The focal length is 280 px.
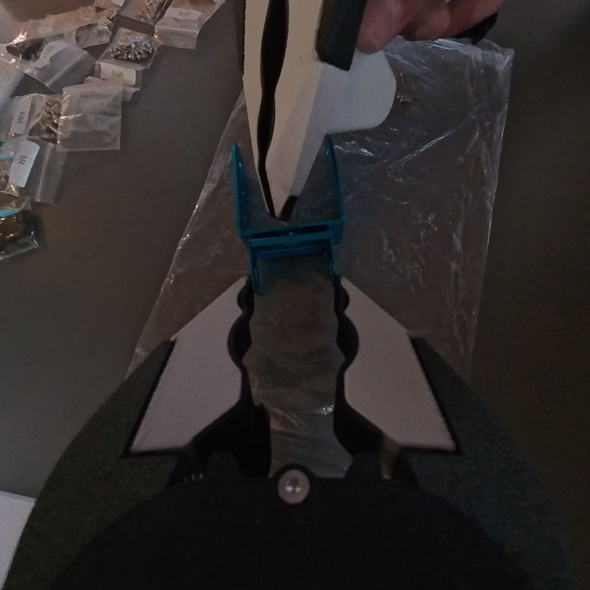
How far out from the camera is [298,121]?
11.1 cm

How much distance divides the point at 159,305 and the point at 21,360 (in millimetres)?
83

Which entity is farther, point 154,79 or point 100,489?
point 154,79

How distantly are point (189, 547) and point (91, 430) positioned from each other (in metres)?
0.038

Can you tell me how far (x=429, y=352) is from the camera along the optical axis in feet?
0.284

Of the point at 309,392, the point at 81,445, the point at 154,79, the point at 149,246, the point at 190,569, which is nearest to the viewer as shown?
the point at 190,569

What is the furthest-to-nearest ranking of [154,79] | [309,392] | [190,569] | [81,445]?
[154,79] → [309,392] → [81,445] → [190,569]

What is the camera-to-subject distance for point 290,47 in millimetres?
105

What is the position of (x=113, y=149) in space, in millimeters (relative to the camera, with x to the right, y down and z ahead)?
(-124, -98, 197)

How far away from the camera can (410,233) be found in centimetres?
16.5

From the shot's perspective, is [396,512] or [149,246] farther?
[149,246]

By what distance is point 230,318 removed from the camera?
0.333 ft

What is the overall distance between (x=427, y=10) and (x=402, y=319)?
14.0cm

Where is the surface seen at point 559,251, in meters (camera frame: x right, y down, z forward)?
(0.148, -0.024, 0.156)

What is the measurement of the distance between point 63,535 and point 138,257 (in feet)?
0.499

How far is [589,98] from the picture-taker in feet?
0.596

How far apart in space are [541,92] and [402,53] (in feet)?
0.310

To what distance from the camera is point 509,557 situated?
4.1 centimetres

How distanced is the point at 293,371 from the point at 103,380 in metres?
0.105

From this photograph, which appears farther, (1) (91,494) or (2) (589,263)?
(2) (589,263)

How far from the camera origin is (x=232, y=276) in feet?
0.544

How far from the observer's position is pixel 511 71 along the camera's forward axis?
192 mm

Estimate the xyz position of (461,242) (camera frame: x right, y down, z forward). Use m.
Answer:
(0.096, -0.030, 0.161)
